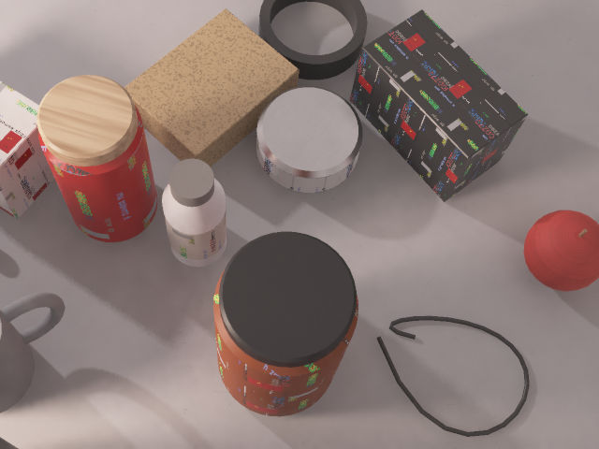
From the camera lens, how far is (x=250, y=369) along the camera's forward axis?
48.2 cm

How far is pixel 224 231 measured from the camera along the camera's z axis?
0.611 m

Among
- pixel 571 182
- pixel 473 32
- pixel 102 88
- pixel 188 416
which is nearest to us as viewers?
pixel 102 88

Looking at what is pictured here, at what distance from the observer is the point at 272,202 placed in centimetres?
66.4

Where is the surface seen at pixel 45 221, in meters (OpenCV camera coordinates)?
(-0.199, -0.003, 0.643)

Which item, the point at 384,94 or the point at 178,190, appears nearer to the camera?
the point at 178,190

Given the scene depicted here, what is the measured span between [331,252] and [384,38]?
9.00 inches

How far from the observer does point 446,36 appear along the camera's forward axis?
648 millimetres

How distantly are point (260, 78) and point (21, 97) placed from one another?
18.6cm

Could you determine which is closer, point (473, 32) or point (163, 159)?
point (163, 159)

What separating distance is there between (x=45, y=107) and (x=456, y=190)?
1.072ft

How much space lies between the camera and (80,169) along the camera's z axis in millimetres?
529

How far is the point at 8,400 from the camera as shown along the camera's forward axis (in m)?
0.571

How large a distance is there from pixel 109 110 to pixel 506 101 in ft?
0.980

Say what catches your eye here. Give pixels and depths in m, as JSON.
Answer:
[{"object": "box", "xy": [211, 89], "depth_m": 0.660}]

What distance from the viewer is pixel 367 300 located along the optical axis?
636 mm

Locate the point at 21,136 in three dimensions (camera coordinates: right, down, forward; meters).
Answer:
(-0.199, -0.063, 0.588)

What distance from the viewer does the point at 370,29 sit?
0.740 metres
